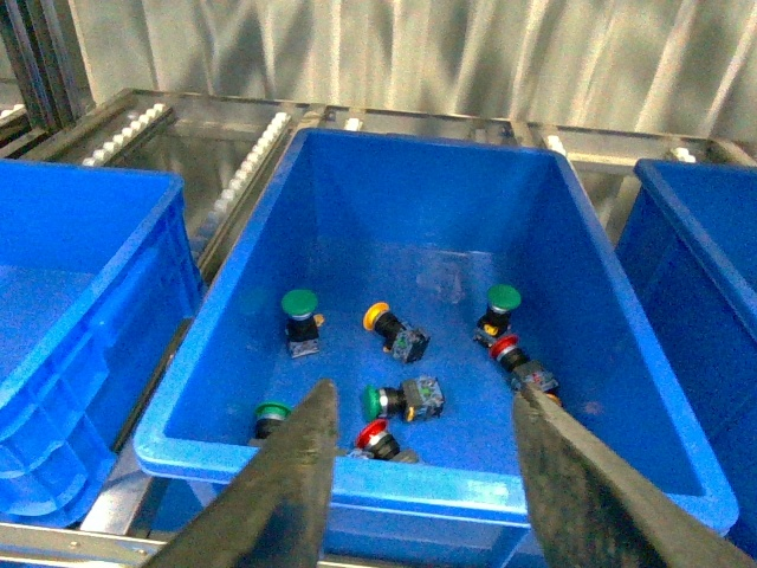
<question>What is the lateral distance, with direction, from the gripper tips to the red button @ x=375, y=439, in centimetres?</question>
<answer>1.1cm left</answer>
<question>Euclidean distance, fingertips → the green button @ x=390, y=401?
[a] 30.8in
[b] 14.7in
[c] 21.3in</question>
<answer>[b] 14.7in</answer>
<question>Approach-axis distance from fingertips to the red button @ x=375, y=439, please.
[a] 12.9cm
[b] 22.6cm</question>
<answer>[b] 22.6cm</answer>
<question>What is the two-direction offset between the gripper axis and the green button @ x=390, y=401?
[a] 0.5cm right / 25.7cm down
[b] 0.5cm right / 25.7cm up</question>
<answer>[a] 0.5cm right / 25.7cm down</answer>
